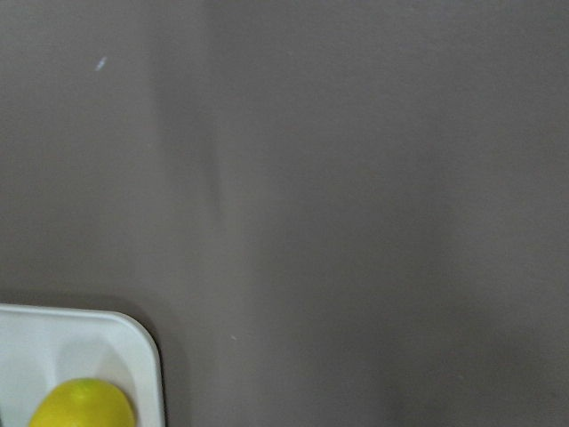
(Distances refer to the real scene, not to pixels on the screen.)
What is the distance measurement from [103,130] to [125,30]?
66mm

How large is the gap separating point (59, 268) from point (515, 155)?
311 millimetres

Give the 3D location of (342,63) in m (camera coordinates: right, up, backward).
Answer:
(0.032, 0.083, -0.230)

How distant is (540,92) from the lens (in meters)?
0.21

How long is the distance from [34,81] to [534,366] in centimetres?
36.6

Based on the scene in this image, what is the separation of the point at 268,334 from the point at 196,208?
3.73 inches

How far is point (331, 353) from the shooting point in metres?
0.26

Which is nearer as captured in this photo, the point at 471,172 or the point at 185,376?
the point at 471,172

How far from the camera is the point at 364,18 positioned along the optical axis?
0.733ft

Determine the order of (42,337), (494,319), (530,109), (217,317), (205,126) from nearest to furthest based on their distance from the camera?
1. (530,109)
2. (494,319)
3. (205,126)
4. (217,317)
5. (42,337)

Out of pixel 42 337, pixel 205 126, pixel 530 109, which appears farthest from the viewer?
pixel 42 337

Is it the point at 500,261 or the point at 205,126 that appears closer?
the point at 500,261

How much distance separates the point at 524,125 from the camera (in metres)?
0.21

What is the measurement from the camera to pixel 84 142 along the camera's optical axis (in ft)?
0.93

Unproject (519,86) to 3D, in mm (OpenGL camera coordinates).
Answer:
(119, 64, -209)

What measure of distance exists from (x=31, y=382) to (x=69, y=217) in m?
0.14

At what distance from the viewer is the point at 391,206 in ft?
0.78

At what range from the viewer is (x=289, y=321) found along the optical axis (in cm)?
26.5

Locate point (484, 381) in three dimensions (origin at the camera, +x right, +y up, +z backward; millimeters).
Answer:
(116, -98, -239)

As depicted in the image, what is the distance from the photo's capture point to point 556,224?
216 millimetres

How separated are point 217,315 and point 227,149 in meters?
0.11

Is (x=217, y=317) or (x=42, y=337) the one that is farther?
(x=42, y=337)

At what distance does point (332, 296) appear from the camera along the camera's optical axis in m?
0.25
